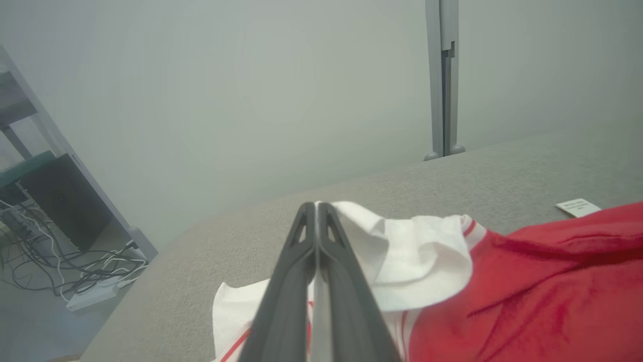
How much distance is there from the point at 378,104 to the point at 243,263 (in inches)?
19.69

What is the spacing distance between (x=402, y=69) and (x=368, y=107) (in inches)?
4.59

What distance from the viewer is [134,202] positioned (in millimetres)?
735

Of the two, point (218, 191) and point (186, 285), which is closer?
point (186, 285)

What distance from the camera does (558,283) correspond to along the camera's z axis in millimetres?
147

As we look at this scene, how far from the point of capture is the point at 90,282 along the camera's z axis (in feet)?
3.313

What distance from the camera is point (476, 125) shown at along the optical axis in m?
0.672

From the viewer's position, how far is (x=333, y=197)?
37.2 cm

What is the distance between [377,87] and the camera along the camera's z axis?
612 mm

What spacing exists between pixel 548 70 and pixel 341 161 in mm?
571

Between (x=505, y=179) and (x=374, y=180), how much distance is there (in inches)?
6.55

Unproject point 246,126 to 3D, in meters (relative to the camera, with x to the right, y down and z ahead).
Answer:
(-0.190, -0.124, 0.642)

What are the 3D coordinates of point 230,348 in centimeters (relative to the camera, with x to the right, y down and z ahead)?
(-7.0, 13.5, 19.0)

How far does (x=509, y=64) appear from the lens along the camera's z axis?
0.596 metres

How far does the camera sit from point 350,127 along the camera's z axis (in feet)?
2.152

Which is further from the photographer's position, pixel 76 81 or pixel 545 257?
pixel 76 81

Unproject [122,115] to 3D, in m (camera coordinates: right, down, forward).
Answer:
(-0.498, -0.149, 0.613)

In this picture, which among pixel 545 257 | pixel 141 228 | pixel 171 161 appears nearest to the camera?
pixel 545 257

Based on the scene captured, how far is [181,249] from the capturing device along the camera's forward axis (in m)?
0.375

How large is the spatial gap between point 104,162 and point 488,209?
34.55 inches

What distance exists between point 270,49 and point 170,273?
0.486 m

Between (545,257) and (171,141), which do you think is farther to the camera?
(171,141)

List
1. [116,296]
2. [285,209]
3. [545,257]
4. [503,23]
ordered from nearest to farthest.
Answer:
[545,257], [285,209], [503,23], [116,296]
